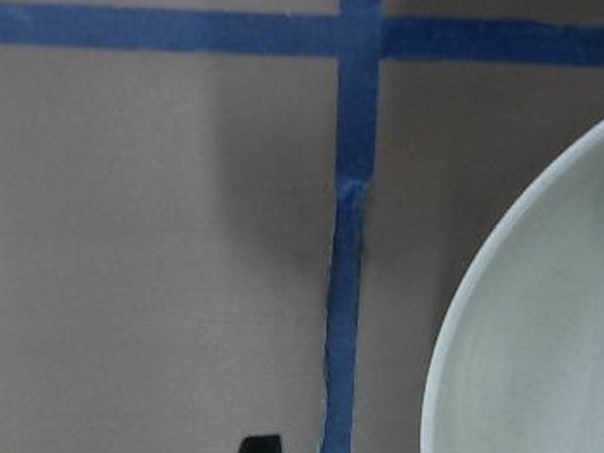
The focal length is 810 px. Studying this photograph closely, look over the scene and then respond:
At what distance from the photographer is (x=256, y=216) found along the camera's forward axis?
0.214 meters

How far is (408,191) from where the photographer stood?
21.0 centimetres

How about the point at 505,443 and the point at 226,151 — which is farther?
the point at 505,443

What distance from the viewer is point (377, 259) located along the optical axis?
0.711 feet

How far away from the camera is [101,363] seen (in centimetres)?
22.9

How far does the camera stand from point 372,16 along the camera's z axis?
0.648 ft

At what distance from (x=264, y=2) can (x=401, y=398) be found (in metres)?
0.113

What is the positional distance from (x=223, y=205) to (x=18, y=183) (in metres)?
0.051

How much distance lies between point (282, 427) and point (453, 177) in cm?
8.8

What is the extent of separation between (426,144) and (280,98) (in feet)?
0.126

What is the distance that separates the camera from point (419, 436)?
23.3cm

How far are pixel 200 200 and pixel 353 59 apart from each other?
53 mm

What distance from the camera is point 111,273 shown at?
0.220 meters

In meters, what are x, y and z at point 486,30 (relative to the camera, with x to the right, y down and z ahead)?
(0.045, -0.048, 0.197)

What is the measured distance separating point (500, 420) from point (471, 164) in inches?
3.09

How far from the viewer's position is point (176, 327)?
8.86 inches

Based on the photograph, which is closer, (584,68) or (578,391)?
(584,68)

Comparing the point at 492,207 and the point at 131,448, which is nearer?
the point at 492,207

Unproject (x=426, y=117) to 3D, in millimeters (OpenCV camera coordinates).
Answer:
(31, -27, 204)

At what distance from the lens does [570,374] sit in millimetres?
226

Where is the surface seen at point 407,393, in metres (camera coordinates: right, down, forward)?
(0.030, 0.048, 0.229)
